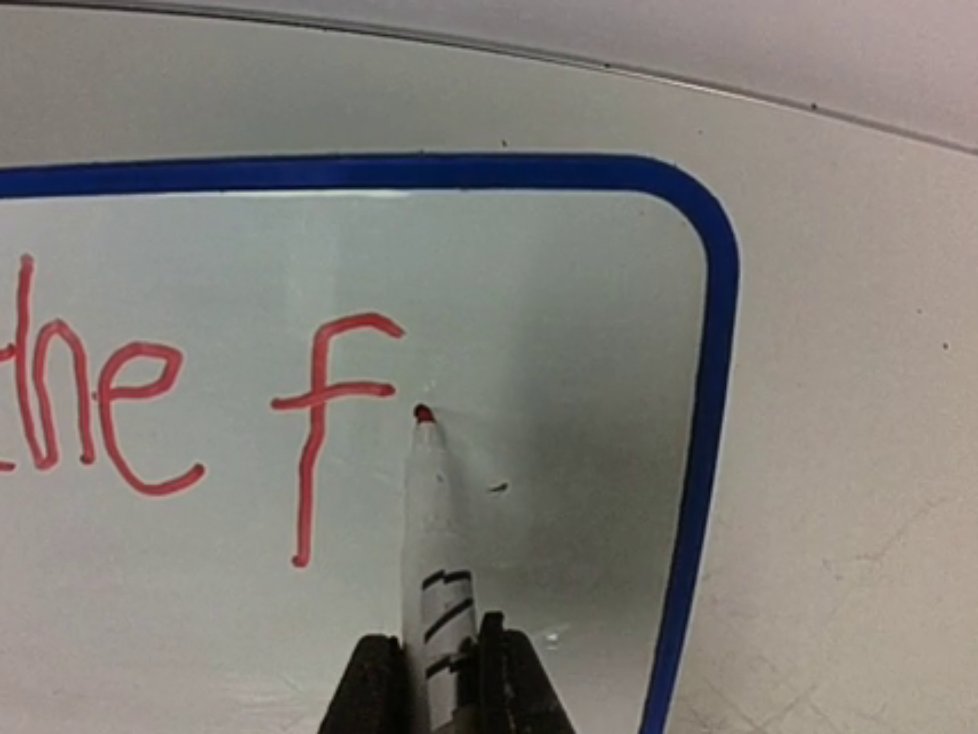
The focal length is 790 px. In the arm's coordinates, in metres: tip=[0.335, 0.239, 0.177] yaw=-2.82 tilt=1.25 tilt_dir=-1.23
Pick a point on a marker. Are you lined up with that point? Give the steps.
Marker: pixel (442, 625)
Spot straight below the gripper: (454, 670)
Gap right in the picture ≈ -0.001 m
Gap up in the picture ≈ 0.003 m
Picture right, in the arm's axes = (cos(yaw), sin(yaw)) = (cos(-2.82), sin(-2.82)) = (-0.949, -0.316)
Picture up, in the arm's axes = (-sin(yaw), cos(yaw)) = (0.316, -0.949)
Move = gap right * picture right + gap up * picture up = -0.001 * (-0.949, -0.316) + 0.003 * (0.316, -0.949) = (0.002, -0.003) m
Goal = tip + move = (0.335, 0.239) + (0.002, -0.003) = (0.337, 0.236) m
Distance to move = sqrt(0.002^2 + (-0.003)^2) = 0.004 m
Lined up (within 0.02 m)? 0.004 < 0.02, so yes
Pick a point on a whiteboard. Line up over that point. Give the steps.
Whiteboard: pixel (67, 440)
Spot straight below the gripper: (454, 670)
Gap right in the picture ≈ -0.080 m
Gap up in the picture ≈ 0.052 m
Picture right, in the arm's axes = (cos(yaw), sin(yaw)) = (cos(-2.82), sin(-2.82)) = (-0.949, -0.316)
Picture up, in the arm's axes = (-sin(yaw), cos(yaw)) = (0.316, -0.949)
Move = gap right * picture right + gap up * picture up = -0.080 * (-0.949, -0.316) + 0.052 * (0.316, -0.949) = (0.092, -0.024) m
Goal = tip + move = (0.335, 0.239) + (0.092, -0.024) = (0.427, 0.215) m
Distance to move = sqrt(0.092^2 + (-0.024)^2) = 0.095 m
Lined up already (within 0.02 m)? 0.095 >= 0.02, so no
